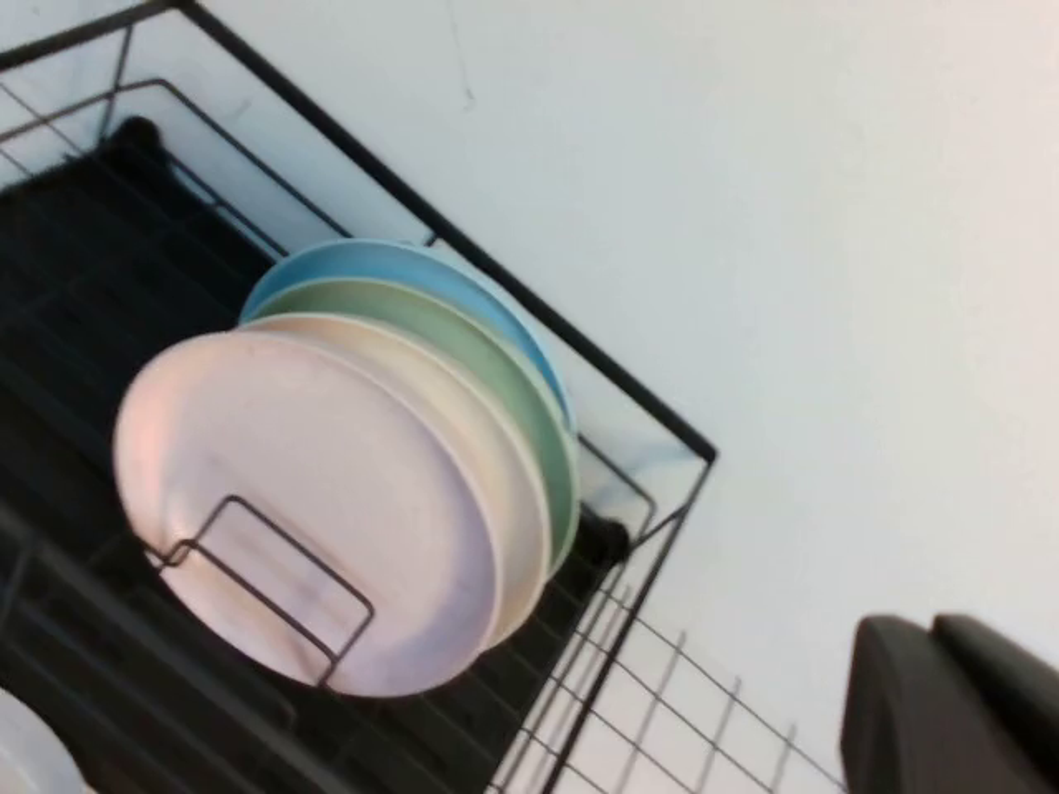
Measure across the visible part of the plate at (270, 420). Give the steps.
Physical size: about 18.8 cm
Opposite edges: (153, 361), (461, 668)
Apparent size = sqrt((461 - 153)^2 + (668 - 361)^2) = 435 px
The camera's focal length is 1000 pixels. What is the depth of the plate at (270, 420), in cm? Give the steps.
Distance = focal length * physical size / apparent size = 1000 * 18.8 / 435 = 43.2 cm
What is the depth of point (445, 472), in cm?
38.7
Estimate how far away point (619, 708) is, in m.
0.631
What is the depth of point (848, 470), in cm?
54.3
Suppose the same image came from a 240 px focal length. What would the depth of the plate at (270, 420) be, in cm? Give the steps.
Distance = focal length * physical size / apparent size = 240 * 18.8 / 435 = 10.4 cm
